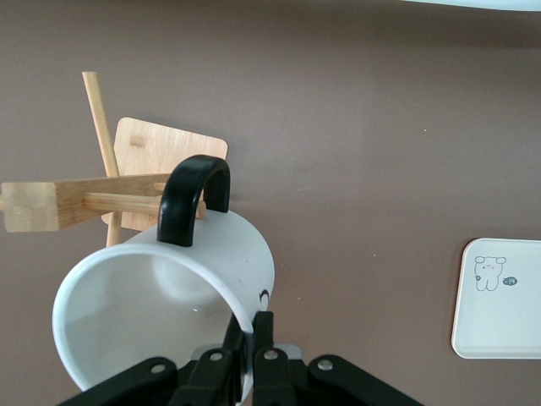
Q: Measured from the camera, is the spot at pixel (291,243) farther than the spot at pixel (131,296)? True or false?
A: true
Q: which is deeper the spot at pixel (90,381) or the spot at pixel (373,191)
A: the spot at pixel (373,191)
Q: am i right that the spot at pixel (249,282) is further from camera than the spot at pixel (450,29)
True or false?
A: false
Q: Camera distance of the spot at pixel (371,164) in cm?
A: about 52.5 centimetres
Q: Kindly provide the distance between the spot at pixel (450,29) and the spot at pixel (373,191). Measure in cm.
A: about 28.3 centimetres
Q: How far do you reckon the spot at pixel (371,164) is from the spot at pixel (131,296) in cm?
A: about 43.2 centimetres
